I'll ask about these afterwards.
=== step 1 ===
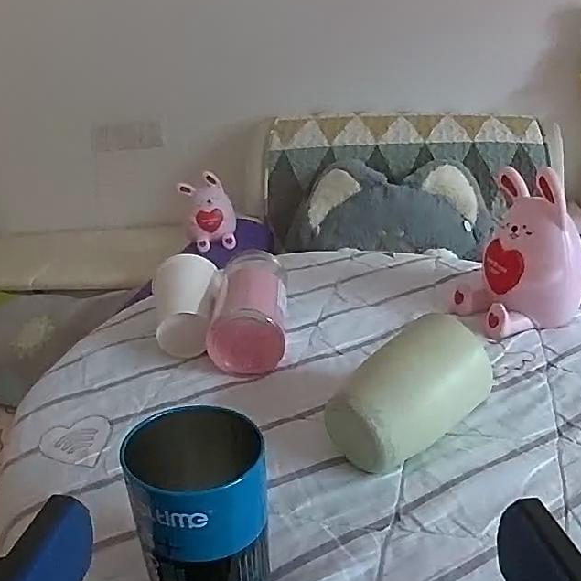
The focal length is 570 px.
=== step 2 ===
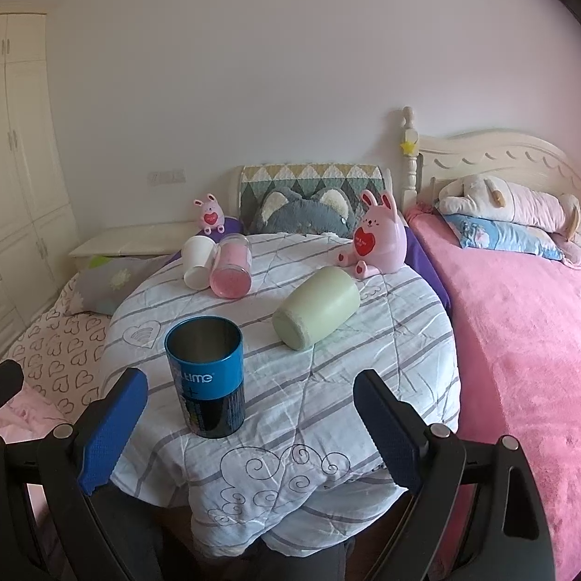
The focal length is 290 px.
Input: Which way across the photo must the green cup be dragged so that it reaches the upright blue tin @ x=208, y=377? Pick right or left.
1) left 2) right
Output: 1) left
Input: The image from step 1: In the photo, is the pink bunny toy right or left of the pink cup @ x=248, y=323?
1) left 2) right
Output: 2) right
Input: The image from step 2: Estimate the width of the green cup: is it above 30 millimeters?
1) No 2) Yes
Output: 2) Yes
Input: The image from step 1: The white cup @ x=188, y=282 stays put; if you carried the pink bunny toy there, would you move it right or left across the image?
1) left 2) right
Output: 1) left
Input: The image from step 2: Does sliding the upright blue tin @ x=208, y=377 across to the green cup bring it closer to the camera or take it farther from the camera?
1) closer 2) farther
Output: 2) farther
